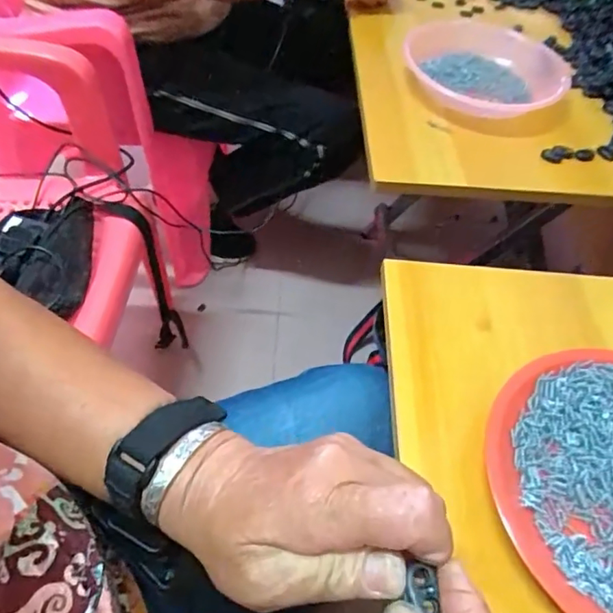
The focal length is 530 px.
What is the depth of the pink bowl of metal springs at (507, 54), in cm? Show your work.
Edges: (403, 47), (571, 85)
True span ≈ 20.3 cm
Span in pixels = sqrt((571 - 403)^2 + (85 - 47)^2) = 172 px
Distance from the camera = focal length * true span / span in pixels = 530 * 20.3 / 172 = 62.6 cm
